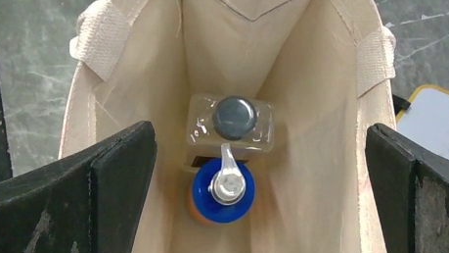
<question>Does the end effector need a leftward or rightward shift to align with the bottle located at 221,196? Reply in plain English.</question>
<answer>Hmm, left.</answer>
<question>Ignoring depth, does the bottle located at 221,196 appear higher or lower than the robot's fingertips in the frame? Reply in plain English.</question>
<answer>The bottle located at 221,196 is lower in the frame.</answer>
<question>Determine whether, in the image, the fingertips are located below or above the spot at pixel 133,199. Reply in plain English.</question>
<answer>The fingertips appear above the spot at pixel 133,199 in the image.</answer>
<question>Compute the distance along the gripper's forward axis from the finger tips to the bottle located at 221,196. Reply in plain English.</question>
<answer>About 3.9 centimeters along the axis.</answer>
